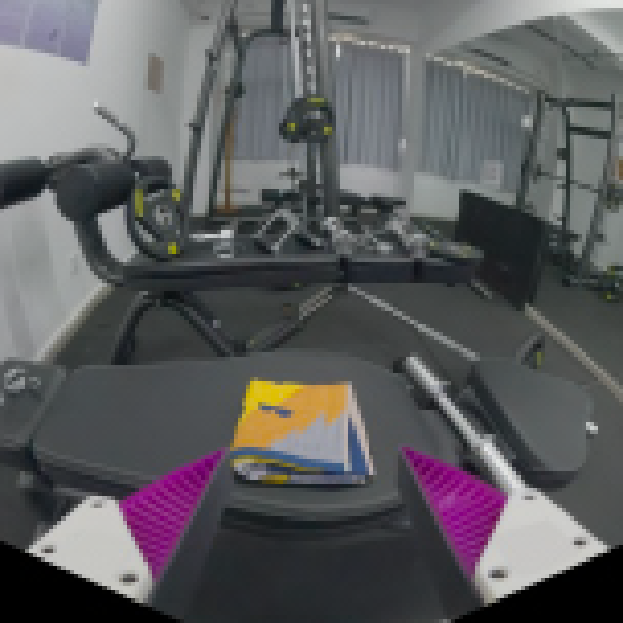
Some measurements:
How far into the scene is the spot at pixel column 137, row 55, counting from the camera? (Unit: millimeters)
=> approximately 1903 mm
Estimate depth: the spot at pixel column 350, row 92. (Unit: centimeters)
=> approximately 435.1 cm
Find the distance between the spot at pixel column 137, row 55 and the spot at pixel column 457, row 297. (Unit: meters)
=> approximately 3.072 m
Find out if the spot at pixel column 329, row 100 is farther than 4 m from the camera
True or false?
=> false
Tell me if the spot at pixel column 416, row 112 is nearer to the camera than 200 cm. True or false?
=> false
